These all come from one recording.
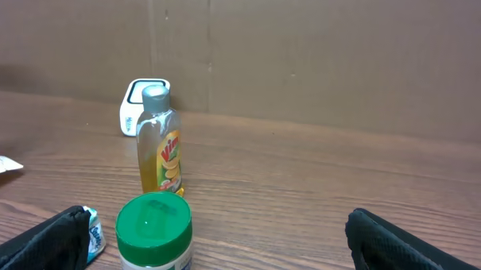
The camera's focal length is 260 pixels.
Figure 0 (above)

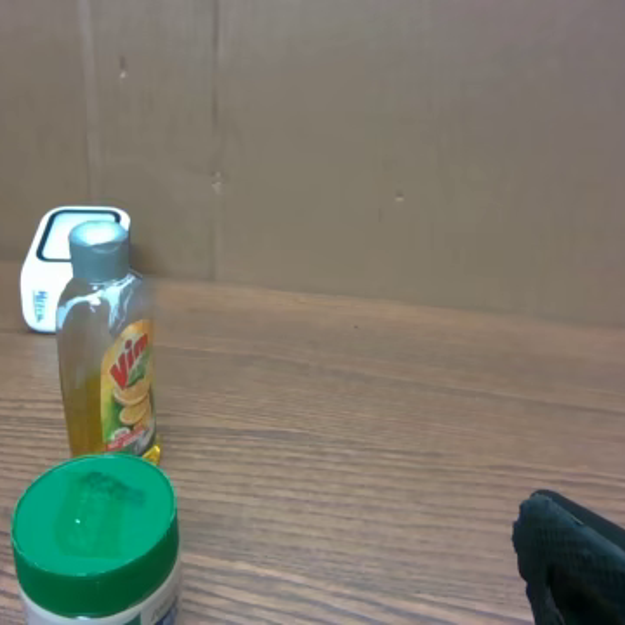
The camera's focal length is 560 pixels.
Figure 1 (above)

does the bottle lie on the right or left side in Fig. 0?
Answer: left
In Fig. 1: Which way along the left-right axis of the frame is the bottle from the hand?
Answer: left
